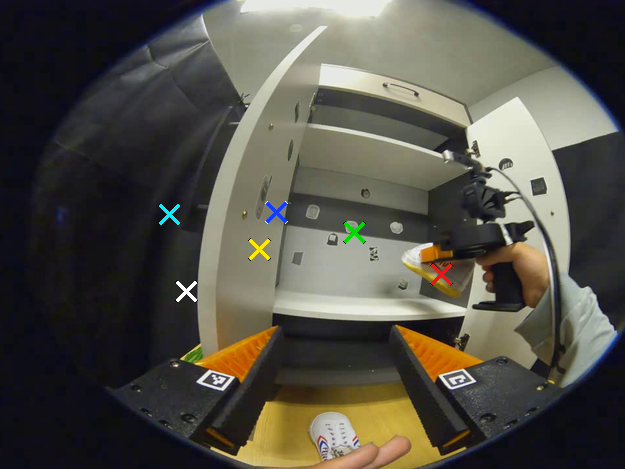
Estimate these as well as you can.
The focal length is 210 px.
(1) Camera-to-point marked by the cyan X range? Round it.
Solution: 61 cm.
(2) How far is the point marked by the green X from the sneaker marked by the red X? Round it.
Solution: 36 cm.
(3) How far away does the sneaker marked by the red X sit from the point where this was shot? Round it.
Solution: 30 cm.
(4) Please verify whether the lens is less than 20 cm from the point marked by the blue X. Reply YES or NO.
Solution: NO.
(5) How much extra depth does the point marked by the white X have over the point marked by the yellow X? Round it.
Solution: 45 cm.
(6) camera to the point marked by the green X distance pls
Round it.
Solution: 64 cm.
